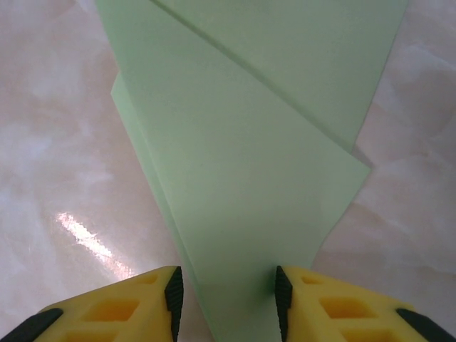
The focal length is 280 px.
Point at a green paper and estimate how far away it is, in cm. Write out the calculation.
Pixel: (252, 185)
Opposite edges: (151, 186), (306, 120)
Size in pixels = sqrt((306 - 151)^2 + (186 - 120)^2) = 168 px
Real size: about 6.6 cm
Depth = focal length * real size / size in pixels = 280 * 6.6 / 168 = 11.0 cm
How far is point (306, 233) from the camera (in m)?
0.105
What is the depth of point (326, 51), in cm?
11.0
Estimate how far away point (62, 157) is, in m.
0.116
